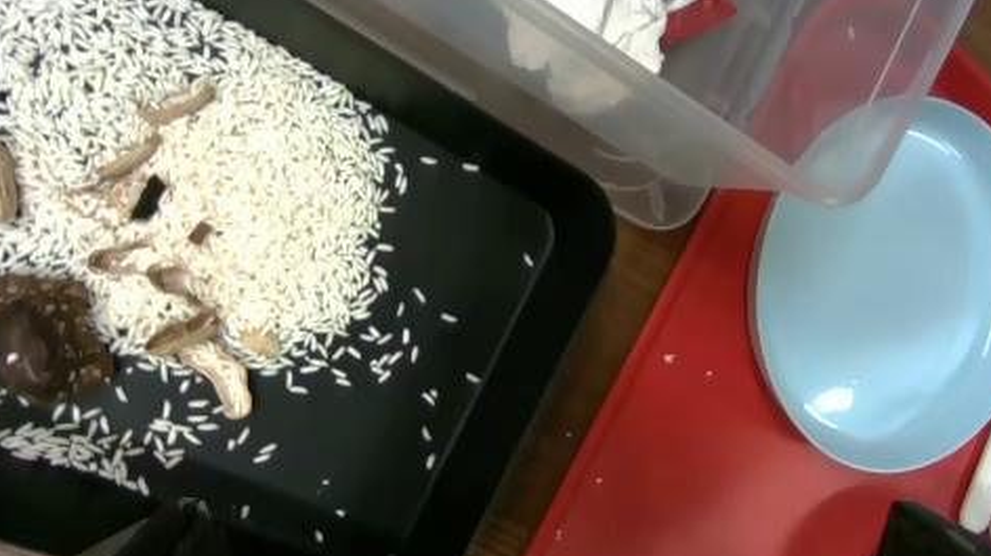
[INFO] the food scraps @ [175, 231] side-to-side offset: Left: 13.1 cm.
